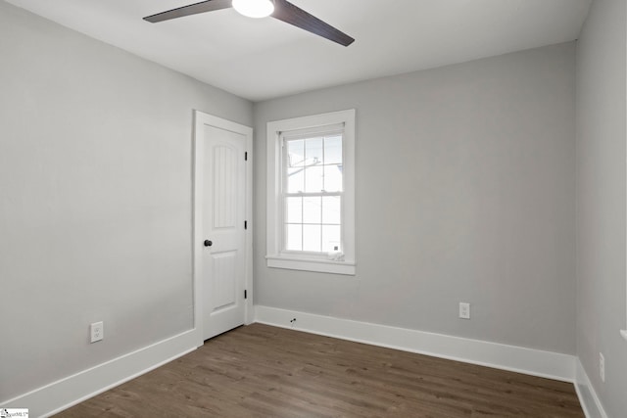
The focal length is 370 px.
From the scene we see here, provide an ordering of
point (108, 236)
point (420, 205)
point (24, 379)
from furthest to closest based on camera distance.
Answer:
point (420, 205) > point (108, 236) > point (24, 379)

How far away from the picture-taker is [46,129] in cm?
238

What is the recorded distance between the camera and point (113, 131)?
2787mm

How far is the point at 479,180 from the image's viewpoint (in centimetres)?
306

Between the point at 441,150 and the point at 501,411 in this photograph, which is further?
the point at 441,150

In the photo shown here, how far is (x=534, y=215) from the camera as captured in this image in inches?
112

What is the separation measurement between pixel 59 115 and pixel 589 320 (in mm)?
3725

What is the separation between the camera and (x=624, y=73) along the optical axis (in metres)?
1.64

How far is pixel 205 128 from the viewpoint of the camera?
11.9 ft

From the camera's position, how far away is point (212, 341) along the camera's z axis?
3613 mm

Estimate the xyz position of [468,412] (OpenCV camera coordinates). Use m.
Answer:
(0.98, 1.29, 2.31)

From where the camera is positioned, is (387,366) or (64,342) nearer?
(64,342)

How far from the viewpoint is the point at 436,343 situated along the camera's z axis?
322 cm

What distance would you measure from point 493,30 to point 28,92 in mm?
3119

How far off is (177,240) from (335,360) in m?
1.76

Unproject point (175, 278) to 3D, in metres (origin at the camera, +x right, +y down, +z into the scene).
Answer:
(-1.24, 0.63, 3.30)

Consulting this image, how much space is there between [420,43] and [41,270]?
3.09 metres

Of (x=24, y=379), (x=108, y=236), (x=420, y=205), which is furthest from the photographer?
(x=420, y=205)

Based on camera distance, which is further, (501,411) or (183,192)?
(183,192)

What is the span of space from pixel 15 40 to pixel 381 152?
2.83 meters

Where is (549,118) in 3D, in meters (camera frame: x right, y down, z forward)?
(1.81, -0.69, 2.81)

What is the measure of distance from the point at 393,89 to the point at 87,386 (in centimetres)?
344

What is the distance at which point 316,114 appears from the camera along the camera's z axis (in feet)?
12.7
